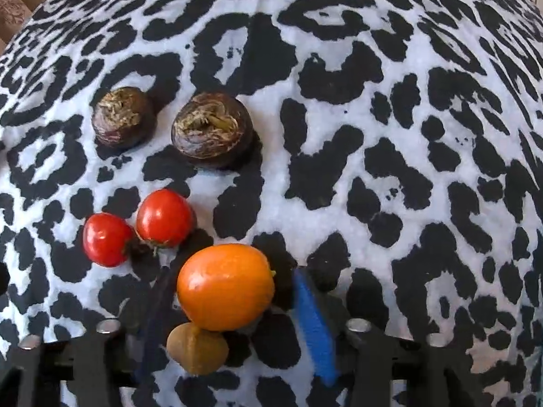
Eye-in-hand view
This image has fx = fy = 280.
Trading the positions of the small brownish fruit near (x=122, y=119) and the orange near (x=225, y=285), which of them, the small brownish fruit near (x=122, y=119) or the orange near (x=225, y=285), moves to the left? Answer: The orange.
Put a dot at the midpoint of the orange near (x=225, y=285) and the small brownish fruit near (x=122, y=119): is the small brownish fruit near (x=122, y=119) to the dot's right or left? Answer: Left.
